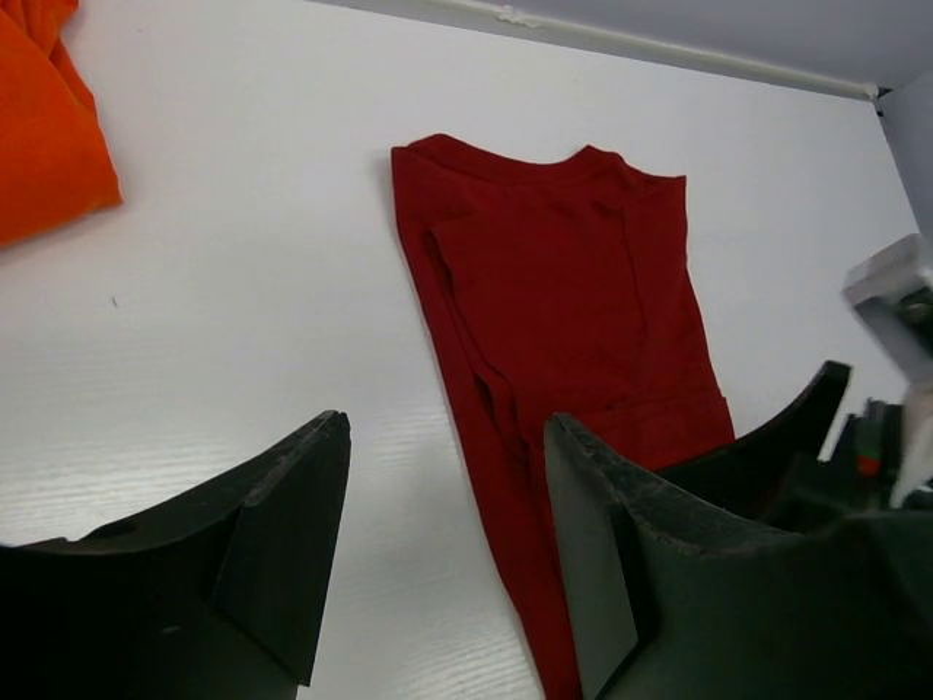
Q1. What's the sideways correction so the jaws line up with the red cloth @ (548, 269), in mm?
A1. right: 67

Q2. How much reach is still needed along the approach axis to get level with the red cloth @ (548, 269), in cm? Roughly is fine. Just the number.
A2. 25

